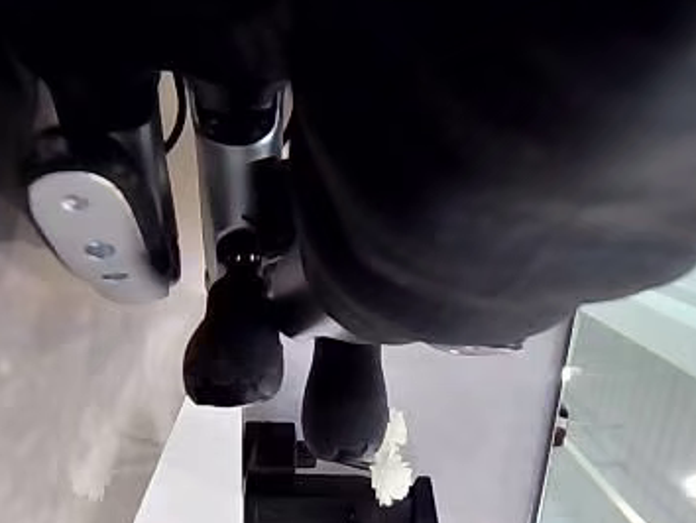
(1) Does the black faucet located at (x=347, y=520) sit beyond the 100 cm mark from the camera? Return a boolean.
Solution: false
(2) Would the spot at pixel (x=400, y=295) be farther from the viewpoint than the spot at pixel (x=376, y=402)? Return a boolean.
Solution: false
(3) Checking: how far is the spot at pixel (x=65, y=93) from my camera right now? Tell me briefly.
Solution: I'd say 8.2 cm.
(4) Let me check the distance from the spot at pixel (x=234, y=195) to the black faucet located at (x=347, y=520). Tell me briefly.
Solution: Roughly 46.8 cm in a straight line.
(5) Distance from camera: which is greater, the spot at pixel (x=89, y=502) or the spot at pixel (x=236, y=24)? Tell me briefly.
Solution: Probably the spot at pixel (x=89, y=502).
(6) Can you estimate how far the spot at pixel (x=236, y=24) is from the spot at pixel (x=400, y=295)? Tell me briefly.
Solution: Around 3.6 cm, point to point.
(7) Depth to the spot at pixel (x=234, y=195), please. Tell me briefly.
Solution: Somewhere near 10.7 cm.
